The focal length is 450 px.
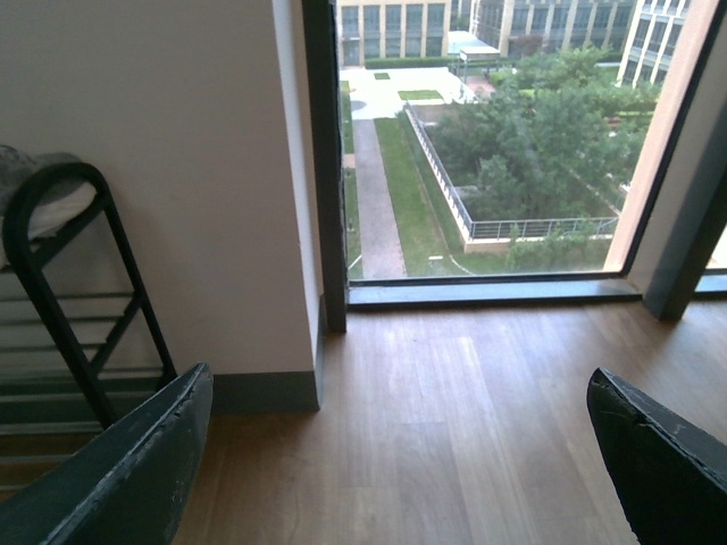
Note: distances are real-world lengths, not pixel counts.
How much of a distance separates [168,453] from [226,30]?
52.6 centimetres

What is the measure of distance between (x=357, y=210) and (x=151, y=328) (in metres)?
0.51

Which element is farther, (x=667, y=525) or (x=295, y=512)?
(x=295, y=512)

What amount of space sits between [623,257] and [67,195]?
118.9 cm

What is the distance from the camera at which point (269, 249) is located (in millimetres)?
675

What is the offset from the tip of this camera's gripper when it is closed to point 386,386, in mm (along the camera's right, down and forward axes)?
(41, 207, 857)

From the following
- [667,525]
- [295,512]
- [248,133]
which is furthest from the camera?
[295,512]

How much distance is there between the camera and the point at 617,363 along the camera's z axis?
1024 mm

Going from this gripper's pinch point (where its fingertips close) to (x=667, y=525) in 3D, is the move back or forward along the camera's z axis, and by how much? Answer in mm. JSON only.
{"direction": "back", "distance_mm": 24}

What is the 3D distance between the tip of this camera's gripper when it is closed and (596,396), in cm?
4.2

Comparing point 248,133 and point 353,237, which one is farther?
point 353,237

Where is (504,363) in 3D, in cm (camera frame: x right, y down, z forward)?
(31.9, 19.4, 101.9)

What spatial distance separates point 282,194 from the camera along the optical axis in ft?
2.05

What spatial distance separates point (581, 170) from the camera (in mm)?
1005

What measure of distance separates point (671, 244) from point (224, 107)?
3.421 feet

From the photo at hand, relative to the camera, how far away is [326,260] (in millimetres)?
926

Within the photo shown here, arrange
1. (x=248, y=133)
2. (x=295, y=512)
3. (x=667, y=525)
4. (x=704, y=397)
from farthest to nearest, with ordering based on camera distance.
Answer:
(x=704, y=397) > (x=295, y=512) > (x=248, y=133) > (x=667, y=525)

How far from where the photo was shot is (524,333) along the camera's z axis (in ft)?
3.63

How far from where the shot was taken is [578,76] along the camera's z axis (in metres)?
0.88

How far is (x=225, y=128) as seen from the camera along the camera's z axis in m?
0.56

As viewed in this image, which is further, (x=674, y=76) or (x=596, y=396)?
(x=674, y=76)

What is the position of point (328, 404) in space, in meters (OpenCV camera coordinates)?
(-0.070, 0.256, 0.913)

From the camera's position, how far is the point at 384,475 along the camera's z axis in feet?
2.59

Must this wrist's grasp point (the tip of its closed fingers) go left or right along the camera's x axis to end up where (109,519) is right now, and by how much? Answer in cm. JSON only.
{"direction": "left", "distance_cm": 4.5}

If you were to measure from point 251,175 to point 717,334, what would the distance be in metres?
1.18

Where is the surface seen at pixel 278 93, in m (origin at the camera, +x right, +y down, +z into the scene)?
(-0.102, -0.222, 0.543)

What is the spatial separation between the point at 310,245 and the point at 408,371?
14.98 inches
